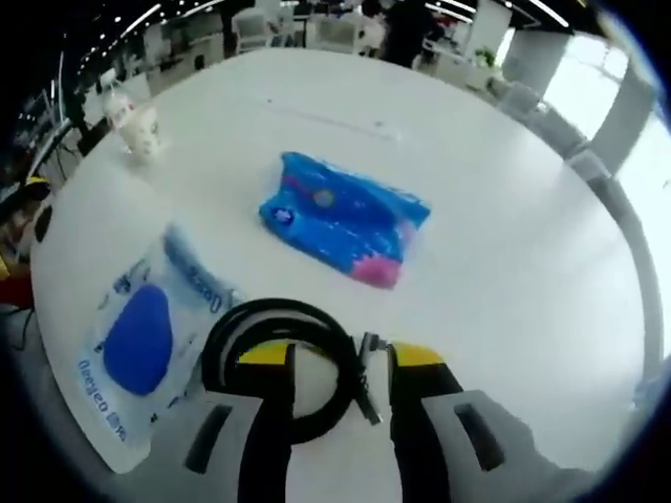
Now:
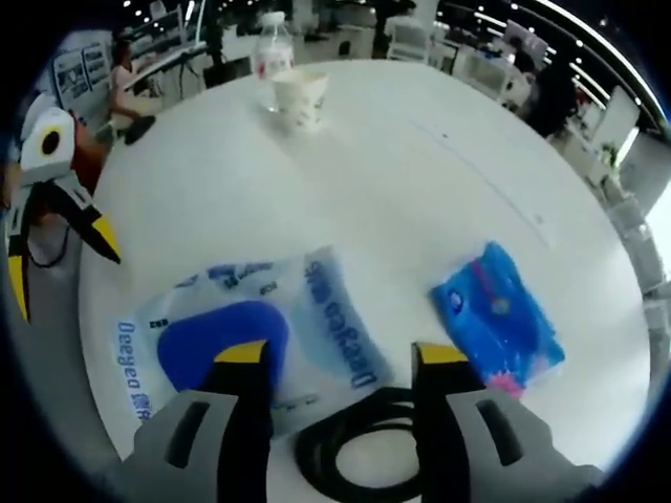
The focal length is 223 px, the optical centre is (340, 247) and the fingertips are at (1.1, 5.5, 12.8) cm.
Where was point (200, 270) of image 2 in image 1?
[108, 290]
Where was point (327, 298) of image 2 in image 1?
[178, 257]
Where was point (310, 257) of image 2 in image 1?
[163, 236]
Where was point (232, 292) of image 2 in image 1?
[129, 292]
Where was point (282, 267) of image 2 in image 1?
[150, 254]
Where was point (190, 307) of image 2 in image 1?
[111, 320]
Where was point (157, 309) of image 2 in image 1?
[95, 336]
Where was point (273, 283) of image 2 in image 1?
[147, 268]
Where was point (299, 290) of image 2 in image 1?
[163, 264]
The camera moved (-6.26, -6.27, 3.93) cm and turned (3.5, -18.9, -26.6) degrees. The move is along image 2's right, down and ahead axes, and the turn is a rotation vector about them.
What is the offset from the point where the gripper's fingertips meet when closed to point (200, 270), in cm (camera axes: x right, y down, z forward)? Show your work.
Same point in image 1: (108, 290)
Lens distortion: too large to triangulate
Depth ≈ 16.3 cm
Right of the camera ≈ -11.9 cm
Down from the camera ≈ 2.0 cm
From the fingertips = (right, down, depth) - fingertips = (-11.9, 2.0, 16.3) - (1.1, 5.5, 12.8) = (-13.0, -3.5, 3.5) cm
Between the fingers? no
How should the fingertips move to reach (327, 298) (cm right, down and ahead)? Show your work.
Same point in image 1: (178, 257)
Lens distortion: too large to triangulate
Depth ≈ 14.1 cm
Right of the camera = (x - centre x) · depth / focal length = (327 - 340) · 14.1 / 223 = -0.8 cm
Down from the camera = (y - centre y) · depth / focal length = (298 - 247) · 14.1 / 223 = 3.2 cm
From the fingertips = (right, down, depth) - fingertips = (-0.8, 3.2, 14.1) - (1.1, 5.5, 12.8) = (-1.9, -2.3, 1.3) cm
Between the fingers? no
